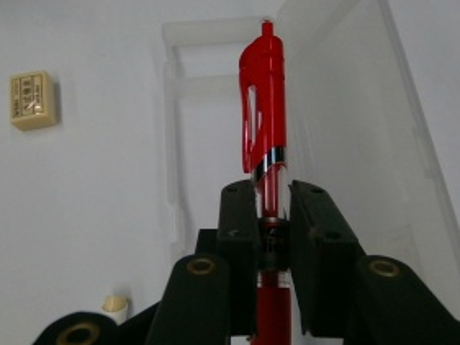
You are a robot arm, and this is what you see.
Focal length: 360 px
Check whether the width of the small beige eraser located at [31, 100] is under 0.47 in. No.
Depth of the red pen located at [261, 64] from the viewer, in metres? 0.099 m.
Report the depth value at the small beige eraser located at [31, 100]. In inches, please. 8.2 in.
